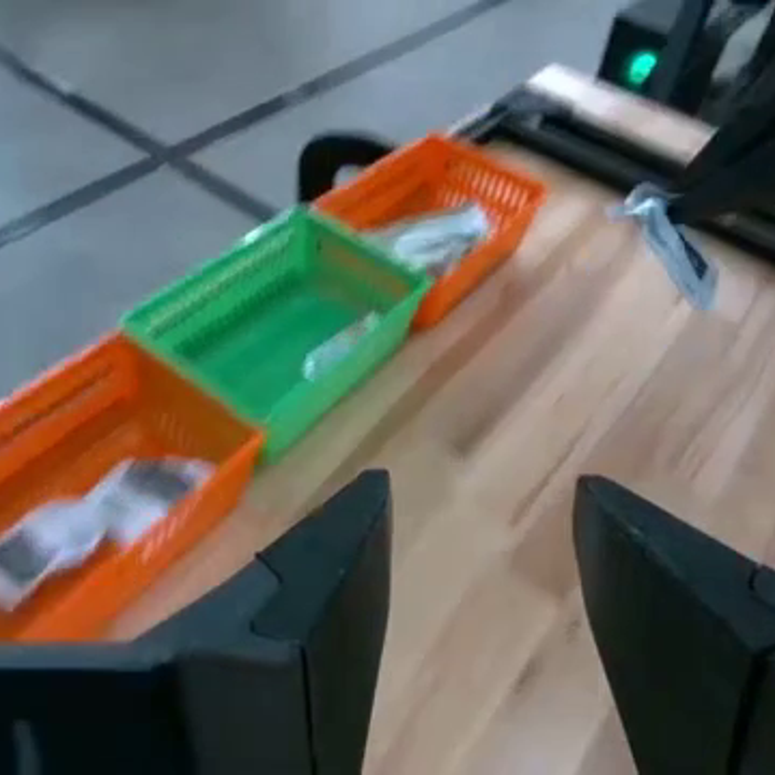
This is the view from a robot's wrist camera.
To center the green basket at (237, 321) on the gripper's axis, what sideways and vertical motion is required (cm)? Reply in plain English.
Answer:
To center the green basket at (237, 321) on the tool axis, the gripper moves 13.7 cm left and 5.6 cm down.
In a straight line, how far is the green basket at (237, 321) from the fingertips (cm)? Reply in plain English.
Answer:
The green basket at (237, 321) sits 37.8 cm from the gripper's fingertips.
